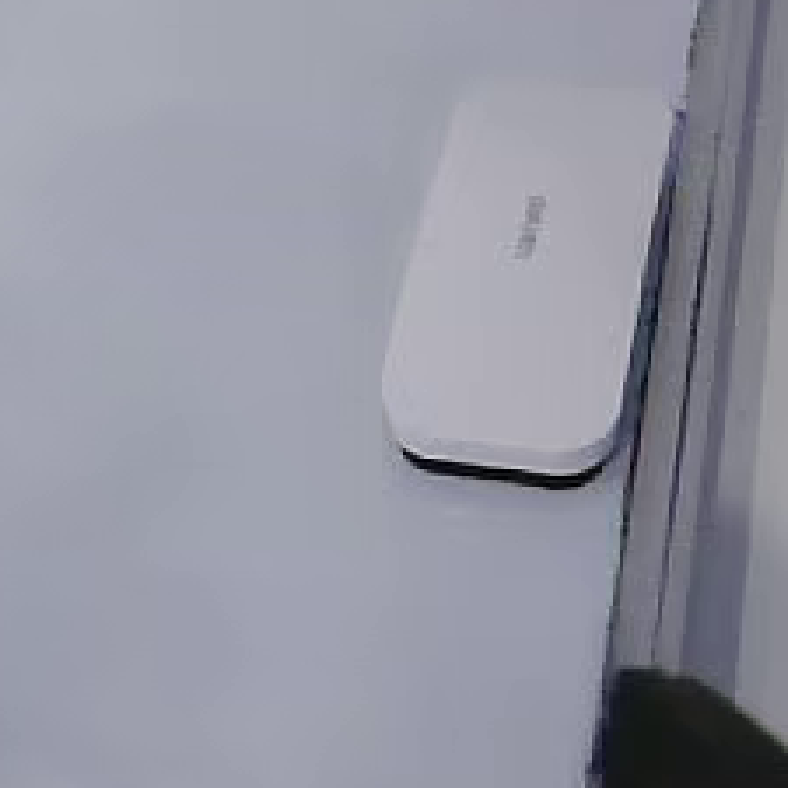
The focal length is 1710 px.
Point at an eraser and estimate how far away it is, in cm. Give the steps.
Location: (537, 274)
Edge pixels: (410, 259), (649, 297)
Apparent size = sqrt((649 - 410)^2 + (297 - 259)^2) = 242 px
Real size ≈ 6.3 cm
Depth = focal length * real size / apparent size = 1710 * 6.3 / 242 = 44.5 cm
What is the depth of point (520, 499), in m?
0.44
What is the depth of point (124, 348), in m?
0.50
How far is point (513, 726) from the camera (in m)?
0.40
